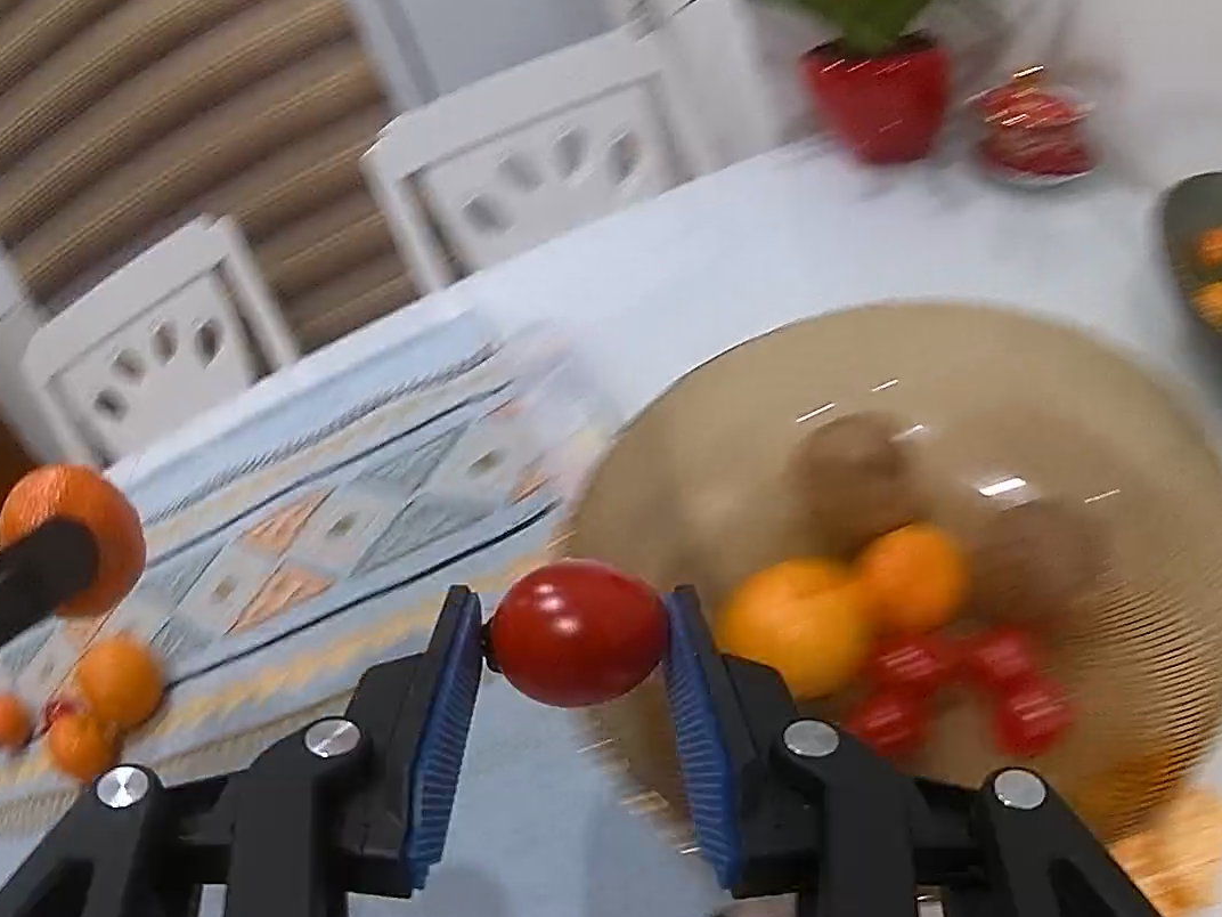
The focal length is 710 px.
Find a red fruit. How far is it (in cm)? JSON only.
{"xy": [576, 634], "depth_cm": 10.8}
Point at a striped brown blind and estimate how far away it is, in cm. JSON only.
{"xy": [132, 47], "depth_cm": 138.9}
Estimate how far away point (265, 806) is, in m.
0.063
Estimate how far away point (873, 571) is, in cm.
25.5
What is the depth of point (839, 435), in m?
0.286
